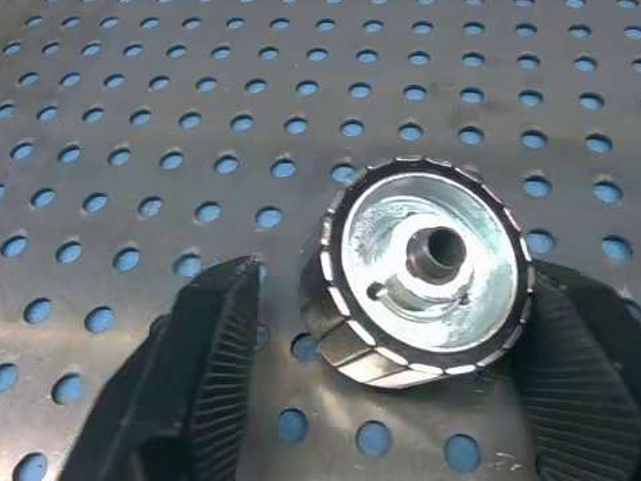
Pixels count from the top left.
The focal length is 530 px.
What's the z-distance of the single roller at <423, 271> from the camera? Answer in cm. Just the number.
8.9
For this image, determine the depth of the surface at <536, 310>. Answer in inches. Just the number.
3.7
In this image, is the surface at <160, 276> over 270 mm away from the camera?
nope
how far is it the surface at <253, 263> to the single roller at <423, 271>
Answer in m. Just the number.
0.036
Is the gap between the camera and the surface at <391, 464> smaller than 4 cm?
nope
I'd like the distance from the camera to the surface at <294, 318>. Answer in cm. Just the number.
11.4
